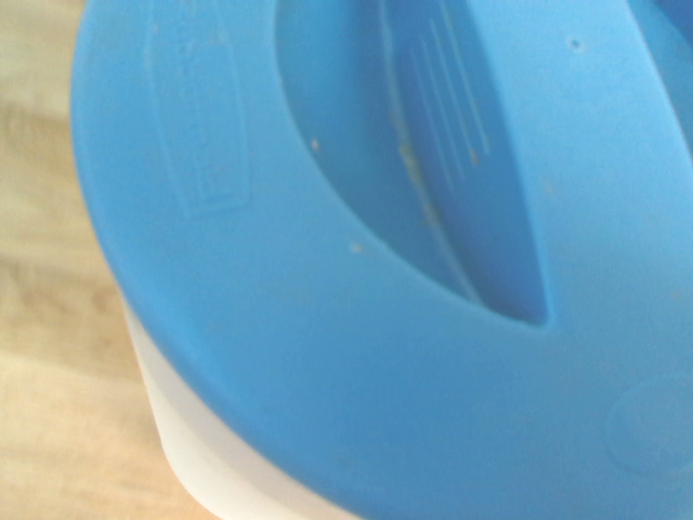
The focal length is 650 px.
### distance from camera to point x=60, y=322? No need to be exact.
35 cm or so.

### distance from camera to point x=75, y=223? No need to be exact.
37 cm or so.

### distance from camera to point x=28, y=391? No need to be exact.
33 cm or so.

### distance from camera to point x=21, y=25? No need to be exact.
43 cm or so.

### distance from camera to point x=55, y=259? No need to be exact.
36 cm or so.

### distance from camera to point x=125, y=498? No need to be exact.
32 cm or so.

